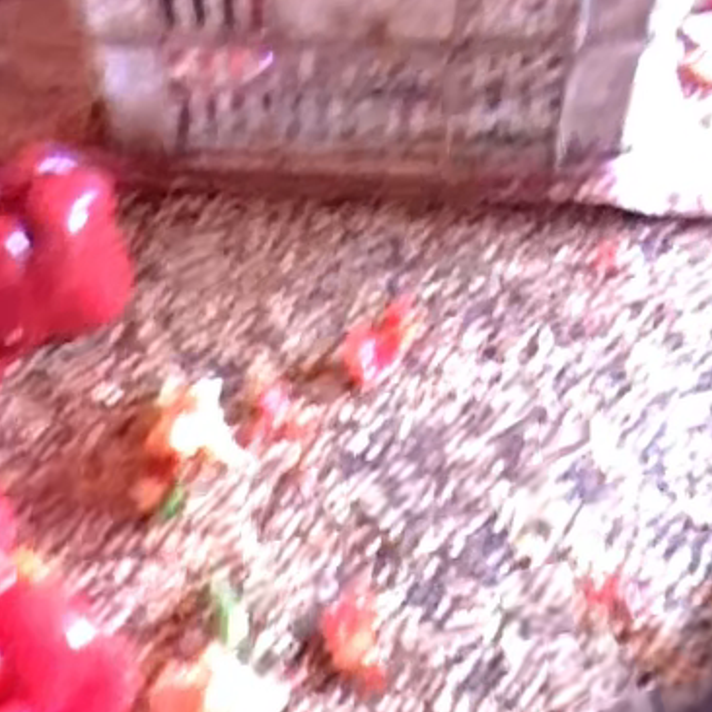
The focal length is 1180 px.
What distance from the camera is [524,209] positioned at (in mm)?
703

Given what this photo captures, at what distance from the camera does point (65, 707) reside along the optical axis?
0.503 meters

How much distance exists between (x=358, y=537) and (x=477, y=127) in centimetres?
24.5

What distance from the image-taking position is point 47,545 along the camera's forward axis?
22.86 inches

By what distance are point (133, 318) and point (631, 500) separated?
0.282 meters

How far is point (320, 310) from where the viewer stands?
0.673 m

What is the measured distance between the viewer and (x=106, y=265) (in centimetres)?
64.0

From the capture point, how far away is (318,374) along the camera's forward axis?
0.648 metres

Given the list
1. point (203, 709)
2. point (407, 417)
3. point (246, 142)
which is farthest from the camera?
point (246, 142)

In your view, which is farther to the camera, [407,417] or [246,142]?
[246,142]

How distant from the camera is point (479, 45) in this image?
63.4cm

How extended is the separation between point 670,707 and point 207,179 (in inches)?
14.74

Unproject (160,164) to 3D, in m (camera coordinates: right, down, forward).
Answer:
(-0.120, -0.118, 0.710)

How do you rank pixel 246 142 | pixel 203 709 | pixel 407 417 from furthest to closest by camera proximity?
1. pixel 246 142
2. pixel 407 417
3. pixel 203 709

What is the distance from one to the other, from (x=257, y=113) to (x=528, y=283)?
0.187 m

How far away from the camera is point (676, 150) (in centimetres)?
73.5

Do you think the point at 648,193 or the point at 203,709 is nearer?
the point at 203,709

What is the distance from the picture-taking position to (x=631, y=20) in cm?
61.5

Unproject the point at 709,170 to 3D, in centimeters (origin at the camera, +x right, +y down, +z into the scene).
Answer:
(21.9, -11.6, 73.2)

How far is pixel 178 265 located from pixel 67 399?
4.14 inches

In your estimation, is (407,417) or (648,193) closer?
(407,417)

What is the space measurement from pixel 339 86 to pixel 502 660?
0.313 meters

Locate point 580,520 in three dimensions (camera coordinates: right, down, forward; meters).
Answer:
(0.110, 0.079, 0.608)
